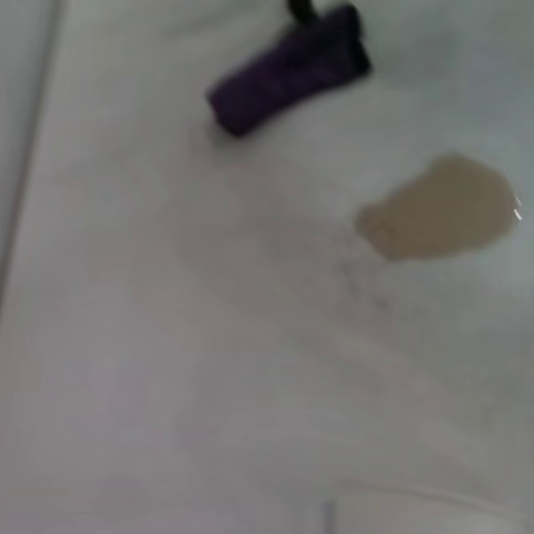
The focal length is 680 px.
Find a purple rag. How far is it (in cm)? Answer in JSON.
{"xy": [317, 58], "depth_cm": 41.3}
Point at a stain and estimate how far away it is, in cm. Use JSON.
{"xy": [461, 206], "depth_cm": 35.1}
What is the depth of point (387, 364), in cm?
34.1
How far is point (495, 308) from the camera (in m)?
0.33
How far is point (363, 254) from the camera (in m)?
0.37
